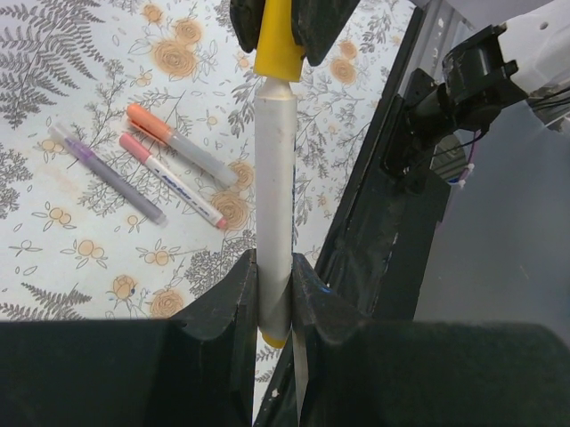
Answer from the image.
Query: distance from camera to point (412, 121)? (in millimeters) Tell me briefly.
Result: The camera is 467 mm from point (412, 121).
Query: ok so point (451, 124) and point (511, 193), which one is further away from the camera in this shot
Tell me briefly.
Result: Point (511, 193) is farther.
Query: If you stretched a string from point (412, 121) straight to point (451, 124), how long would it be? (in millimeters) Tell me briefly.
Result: That's roughly 51 mm.
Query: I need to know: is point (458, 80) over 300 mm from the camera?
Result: yes
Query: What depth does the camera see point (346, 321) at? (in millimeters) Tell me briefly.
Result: That's 76 mm.
